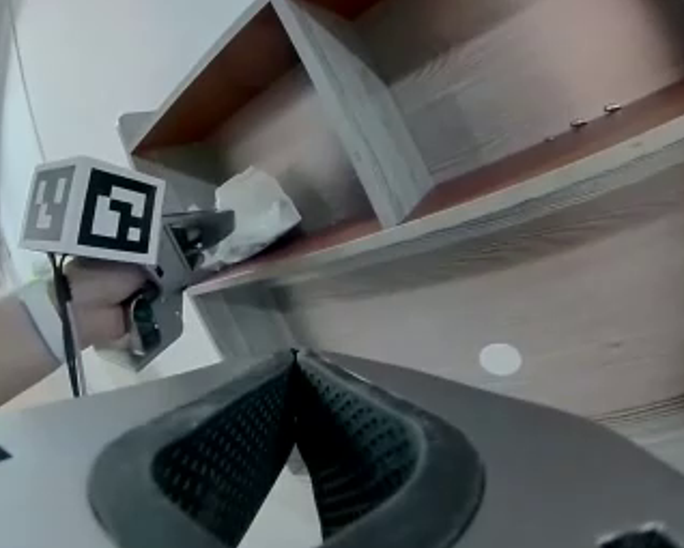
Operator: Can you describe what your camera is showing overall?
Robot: A wooden shelving unit with compartments fills much of the view, tilted at an angle. On the left, a person's hand holds a gripper device with a black-and-white marker cube on it, next to a crumpled white item in one compartment. A pair of dark, textured gripper fingers is in the foreground.
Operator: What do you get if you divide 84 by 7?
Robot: 12
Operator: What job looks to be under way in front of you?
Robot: Someone seems to be using a hand-held gripper to put a crumpled white item into a wooden shelving unit, or to take it out.
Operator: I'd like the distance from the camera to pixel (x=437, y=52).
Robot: approximately 268 mm
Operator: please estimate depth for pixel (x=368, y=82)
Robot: approximately 269 mm
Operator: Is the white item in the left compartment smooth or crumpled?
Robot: It looks crumpled.
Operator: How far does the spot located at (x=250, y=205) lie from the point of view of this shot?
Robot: approximately 373 mm
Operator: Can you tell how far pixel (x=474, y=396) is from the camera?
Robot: approximately 89 mm
